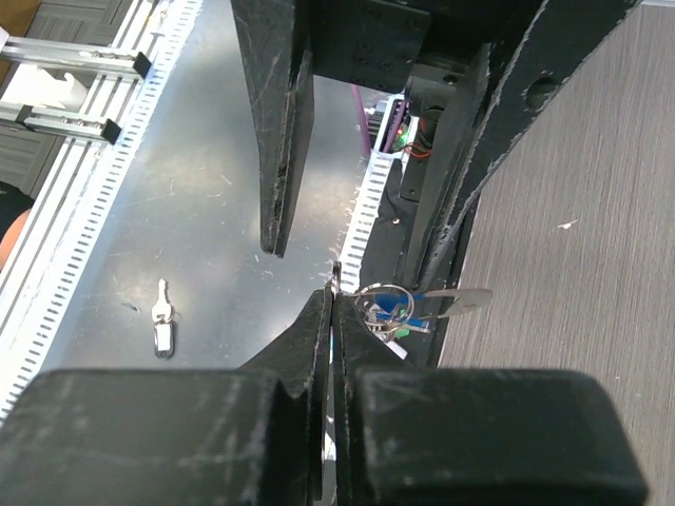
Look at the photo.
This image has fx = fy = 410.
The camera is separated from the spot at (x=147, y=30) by sixty-five centimetres.
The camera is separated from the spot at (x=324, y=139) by fifty-four centimetres.
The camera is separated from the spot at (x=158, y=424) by three centimetres.
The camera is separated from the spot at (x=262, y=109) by twelve centimetres.
